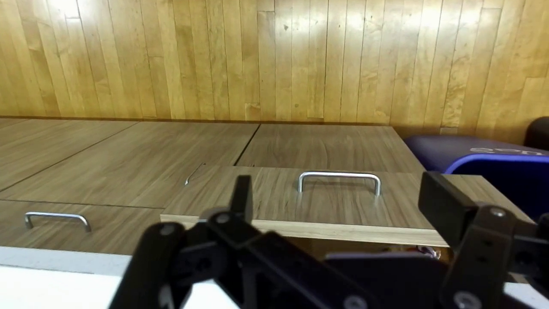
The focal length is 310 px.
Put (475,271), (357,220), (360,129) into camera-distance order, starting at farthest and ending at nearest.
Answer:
(360,129), (357,220), (475,271)

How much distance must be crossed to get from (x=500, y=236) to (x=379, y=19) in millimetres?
1051

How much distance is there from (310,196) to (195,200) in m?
0.15

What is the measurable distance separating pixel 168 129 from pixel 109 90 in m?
0.37

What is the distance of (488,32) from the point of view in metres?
0.98

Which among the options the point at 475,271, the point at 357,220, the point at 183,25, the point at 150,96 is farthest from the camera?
the point at 150,96

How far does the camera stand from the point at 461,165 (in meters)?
0.65

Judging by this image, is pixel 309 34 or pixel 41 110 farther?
pixel 41 110

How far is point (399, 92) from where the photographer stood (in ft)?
3.54

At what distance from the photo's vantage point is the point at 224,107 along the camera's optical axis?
116.6cm

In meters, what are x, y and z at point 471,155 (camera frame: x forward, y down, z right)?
(0.638, 0.009, 0.395)

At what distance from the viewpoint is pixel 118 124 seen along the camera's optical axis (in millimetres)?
1092

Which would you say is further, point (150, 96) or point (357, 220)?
point (150, 96)

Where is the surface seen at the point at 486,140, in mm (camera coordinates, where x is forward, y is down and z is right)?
(1020, -35, 681)

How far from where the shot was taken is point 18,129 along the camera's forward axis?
1043mm

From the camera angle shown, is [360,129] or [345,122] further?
[345,122]

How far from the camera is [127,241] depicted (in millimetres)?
469

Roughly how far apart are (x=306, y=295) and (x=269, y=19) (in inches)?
42.54

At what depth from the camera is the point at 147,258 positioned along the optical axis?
0.09 meters

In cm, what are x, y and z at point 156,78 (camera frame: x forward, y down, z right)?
(115.9, -26.7, -44.6)

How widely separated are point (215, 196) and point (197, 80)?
0.82m

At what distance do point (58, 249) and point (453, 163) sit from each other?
0.72 meters

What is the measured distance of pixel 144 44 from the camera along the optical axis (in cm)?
112.0
